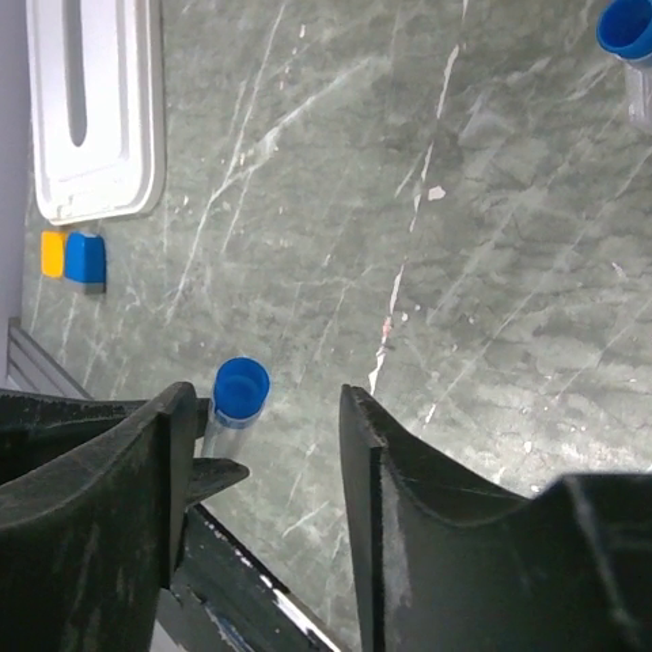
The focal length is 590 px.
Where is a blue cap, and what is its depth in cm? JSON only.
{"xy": [242, 376], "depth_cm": 14.1}
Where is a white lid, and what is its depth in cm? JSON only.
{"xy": [98, 107], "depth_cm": 46.8}
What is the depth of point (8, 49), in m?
0.60
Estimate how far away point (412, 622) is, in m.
0.07
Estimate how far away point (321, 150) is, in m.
0.32
